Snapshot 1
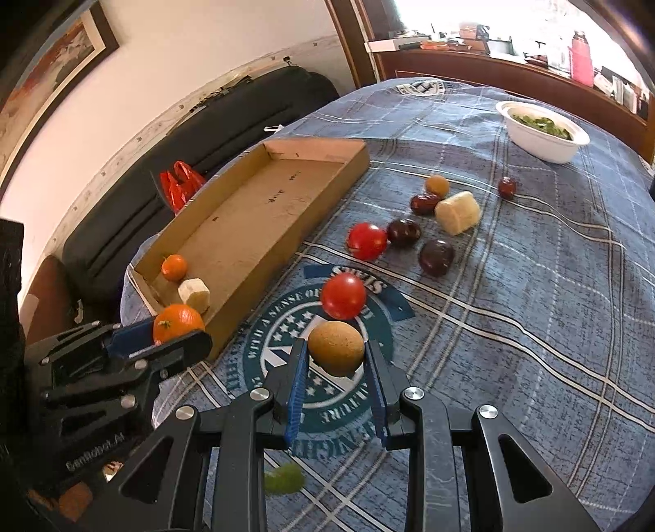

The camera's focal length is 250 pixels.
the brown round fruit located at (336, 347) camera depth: 0.110 m
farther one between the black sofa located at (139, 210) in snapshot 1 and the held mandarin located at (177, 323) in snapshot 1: the black sofa
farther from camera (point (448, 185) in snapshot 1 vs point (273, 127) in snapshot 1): point (273, 127) in snapshot 1
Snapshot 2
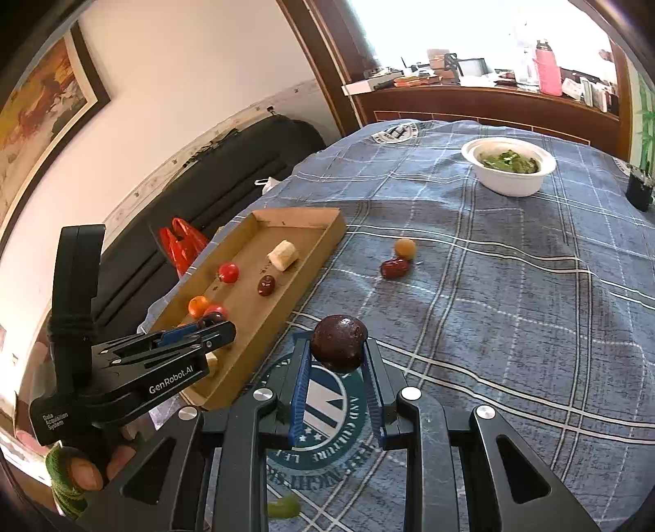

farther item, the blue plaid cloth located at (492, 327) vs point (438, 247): point (438, 247)
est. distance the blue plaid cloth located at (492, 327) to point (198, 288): 0.414 m
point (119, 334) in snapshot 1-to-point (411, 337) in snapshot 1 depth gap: 0.054 m
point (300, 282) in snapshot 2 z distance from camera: 0.288 m
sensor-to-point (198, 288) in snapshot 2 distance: 0.380 m
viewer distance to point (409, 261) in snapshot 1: 0.203 m
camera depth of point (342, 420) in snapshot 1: 0.146 m
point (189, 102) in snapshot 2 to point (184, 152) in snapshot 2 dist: 0.325 m
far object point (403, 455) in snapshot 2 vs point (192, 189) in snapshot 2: point (192, 189) in snapshot 2
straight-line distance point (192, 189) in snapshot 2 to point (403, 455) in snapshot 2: 1.347 m
